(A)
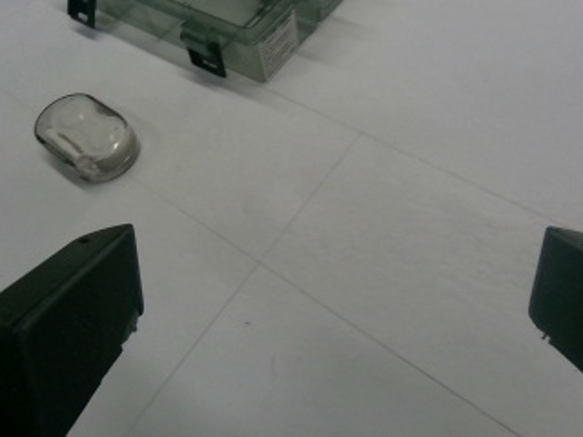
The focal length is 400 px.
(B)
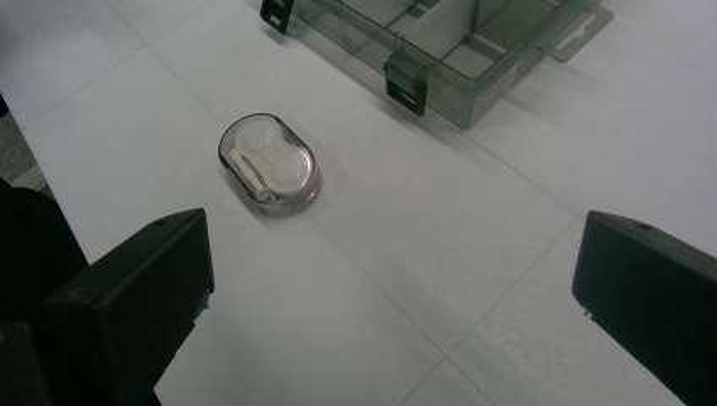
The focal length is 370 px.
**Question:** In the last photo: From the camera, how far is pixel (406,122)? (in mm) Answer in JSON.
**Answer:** {"estimate_mm": 214}

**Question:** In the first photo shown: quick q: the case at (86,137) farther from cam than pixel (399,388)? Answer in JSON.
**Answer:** {"estimate": true}

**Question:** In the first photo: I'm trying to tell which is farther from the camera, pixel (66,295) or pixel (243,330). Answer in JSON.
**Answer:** {"estimate": "pixel (243,330)"}

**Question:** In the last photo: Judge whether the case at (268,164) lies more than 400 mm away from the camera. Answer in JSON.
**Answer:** {"estimate": false}

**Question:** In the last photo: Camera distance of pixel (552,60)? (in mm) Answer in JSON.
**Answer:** {"estimate_mm": 217}

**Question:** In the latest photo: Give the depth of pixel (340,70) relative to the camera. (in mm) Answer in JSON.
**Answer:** {"estimate_mm": 239}

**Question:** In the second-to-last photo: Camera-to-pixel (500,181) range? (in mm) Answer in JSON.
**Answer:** {"estimate_mm": 196}

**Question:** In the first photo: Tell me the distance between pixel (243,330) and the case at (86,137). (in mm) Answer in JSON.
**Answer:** {"estimate_mm": 141}

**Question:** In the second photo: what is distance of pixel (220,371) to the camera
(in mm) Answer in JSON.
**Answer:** {"estimate_mm": 168}

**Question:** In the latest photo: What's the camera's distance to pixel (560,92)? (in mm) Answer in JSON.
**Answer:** {"estimate_mm": 207}

